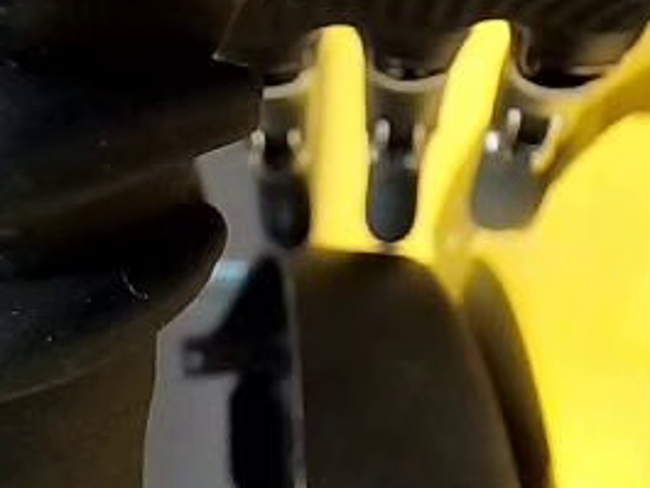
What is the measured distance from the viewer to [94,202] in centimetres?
5.7

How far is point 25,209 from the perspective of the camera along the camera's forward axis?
0.052 m

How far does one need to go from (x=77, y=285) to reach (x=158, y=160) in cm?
1.2

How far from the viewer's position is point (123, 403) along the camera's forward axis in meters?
0.067

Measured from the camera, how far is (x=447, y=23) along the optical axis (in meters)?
0.099

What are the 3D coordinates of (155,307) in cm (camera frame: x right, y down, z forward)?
(-1.4, 0.6, 6.3)

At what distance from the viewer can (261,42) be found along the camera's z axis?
0.108 metres

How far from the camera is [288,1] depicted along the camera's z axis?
0.311 ft

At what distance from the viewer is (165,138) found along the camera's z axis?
0.059 meters

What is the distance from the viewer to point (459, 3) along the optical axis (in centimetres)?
9.3

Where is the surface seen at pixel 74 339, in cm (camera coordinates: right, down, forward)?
(-1.9, 0.7, 5.7)

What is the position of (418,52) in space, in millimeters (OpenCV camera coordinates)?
(14, -28, 115)

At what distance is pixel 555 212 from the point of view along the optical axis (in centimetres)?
17.5
